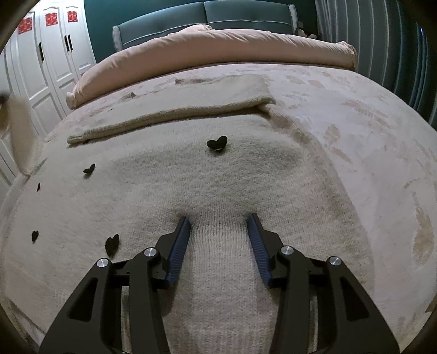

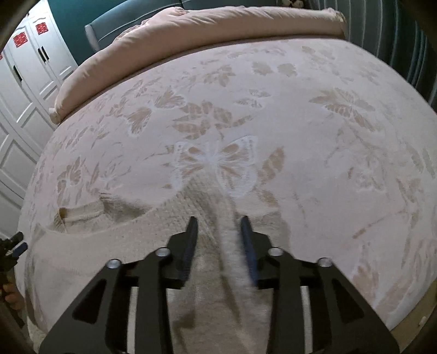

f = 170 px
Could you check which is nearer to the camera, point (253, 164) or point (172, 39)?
point (253, 164)
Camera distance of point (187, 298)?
10.5 centimeters
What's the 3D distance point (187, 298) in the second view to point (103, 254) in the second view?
12.0 centimeters
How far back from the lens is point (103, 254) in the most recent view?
14.9 centimeters
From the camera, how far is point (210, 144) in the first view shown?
14.6 centimeters
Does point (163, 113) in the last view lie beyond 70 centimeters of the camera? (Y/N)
N
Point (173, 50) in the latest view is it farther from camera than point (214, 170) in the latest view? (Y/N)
Y
